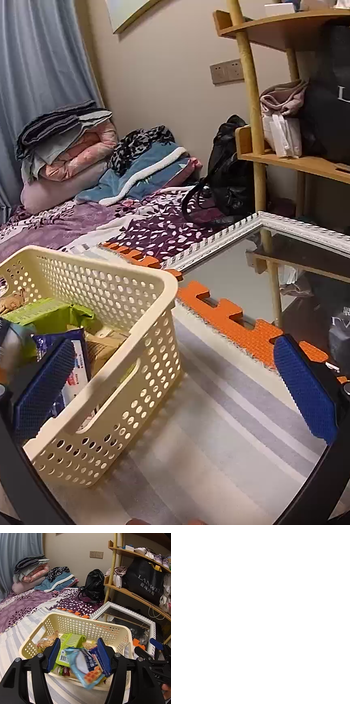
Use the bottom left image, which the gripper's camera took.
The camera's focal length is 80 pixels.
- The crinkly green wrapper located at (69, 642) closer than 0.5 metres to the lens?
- Yes.
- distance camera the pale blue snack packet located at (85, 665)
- Estimated at 0.147 metres.
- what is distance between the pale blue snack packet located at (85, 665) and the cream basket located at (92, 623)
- It comes to 0.140 metres.
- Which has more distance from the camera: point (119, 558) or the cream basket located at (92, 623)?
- Point (119, 558), I'd say.
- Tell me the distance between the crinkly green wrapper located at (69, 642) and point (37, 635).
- About 0.195 metres apart.
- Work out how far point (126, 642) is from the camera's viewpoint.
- Its depth is about 0.213 metres.
